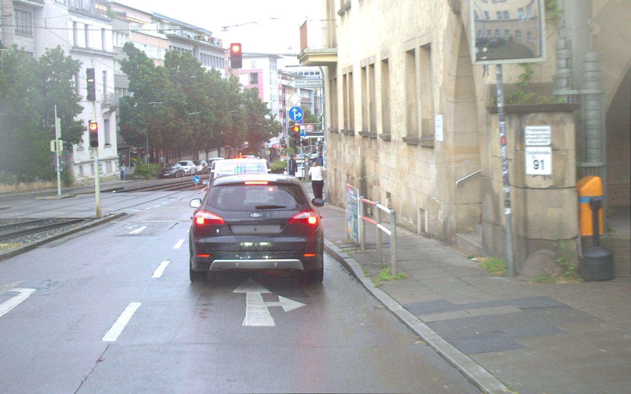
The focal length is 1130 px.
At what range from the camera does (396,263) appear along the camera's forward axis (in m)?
17.1

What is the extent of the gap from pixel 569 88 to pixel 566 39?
1.41 meters

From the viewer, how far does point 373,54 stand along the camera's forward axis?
100ft

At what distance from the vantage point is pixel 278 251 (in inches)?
557

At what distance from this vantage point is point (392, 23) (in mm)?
26300

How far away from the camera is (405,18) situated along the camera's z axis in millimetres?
24218

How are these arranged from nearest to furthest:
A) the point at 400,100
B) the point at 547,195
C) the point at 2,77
the point at 547,195
the point at 400,100
the point at 2,77

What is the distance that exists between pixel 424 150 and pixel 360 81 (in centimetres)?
1260

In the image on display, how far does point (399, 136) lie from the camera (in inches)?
1053

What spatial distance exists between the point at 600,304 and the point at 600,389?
4354mm

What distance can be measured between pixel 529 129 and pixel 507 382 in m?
6.07

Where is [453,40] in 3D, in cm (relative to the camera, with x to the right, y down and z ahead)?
(237, -255, 1901)

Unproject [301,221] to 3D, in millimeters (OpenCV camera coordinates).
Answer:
(-153, 361, 14216)

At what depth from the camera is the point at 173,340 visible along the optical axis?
34.2 ft

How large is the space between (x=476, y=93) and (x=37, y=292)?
794 centimetres

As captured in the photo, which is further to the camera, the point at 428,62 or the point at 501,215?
the point at 428,62

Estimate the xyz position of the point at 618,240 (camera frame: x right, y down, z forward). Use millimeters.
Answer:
(4198, 648, 15503)

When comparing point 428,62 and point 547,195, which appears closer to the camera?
point 547,195

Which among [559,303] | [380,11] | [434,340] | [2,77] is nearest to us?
[434,340]

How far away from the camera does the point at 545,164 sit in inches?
540

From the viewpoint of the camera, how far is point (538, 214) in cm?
1390

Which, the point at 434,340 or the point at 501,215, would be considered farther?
the point at 501,215

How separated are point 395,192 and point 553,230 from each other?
43.7 feet
